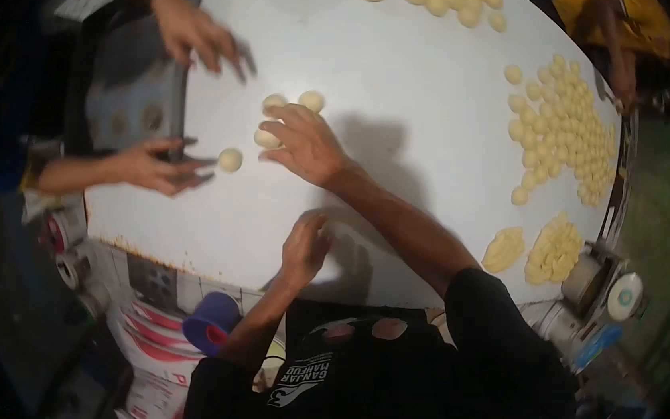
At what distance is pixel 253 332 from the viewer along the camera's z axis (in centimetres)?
37.0

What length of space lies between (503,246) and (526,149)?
0.269 m

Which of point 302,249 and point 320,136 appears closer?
point 320,136

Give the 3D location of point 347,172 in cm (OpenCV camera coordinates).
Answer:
(1.7, -5.2, 34.5)

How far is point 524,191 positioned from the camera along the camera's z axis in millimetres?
505

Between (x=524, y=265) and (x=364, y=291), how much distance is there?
545mm

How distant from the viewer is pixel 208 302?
4.545 ft

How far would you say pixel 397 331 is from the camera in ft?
1.072

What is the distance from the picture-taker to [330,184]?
35.6cm

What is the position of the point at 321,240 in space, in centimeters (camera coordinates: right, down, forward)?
(-2.4, 5.6, 43.5)

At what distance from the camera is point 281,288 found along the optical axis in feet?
1.443

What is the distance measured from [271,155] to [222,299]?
4.691ft

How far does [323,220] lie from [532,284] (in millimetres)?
790

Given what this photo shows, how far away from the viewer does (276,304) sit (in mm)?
422

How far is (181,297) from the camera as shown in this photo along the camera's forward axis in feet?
4.626

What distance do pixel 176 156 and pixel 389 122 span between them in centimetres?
43.9

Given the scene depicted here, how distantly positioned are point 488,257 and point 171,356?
4.801 feet

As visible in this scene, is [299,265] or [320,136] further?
[299,265]

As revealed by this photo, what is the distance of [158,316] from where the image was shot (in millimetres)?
1283

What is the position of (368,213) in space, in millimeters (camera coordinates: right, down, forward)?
(49, 7, 359)
